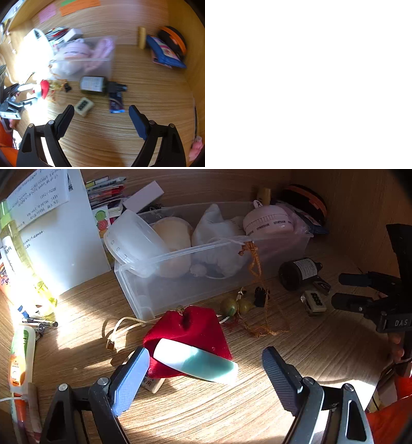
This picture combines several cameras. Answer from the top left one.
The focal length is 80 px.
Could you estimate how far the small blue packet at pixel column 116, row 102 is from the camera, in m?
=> 0.149m
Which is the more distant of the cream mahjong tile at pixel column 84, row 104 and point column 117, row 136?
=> the cream mahjong tile at pixel column 84, row 104
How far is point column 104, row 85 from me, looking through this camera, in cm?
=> 14.7cm
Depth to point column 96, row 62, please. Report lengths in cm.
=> 14.3cm
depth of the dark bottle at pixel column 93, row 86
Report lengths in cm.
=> 14.7cm
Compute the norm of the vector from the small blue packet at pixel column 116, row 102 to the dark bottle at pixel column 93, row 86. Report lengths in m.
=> 0.054m
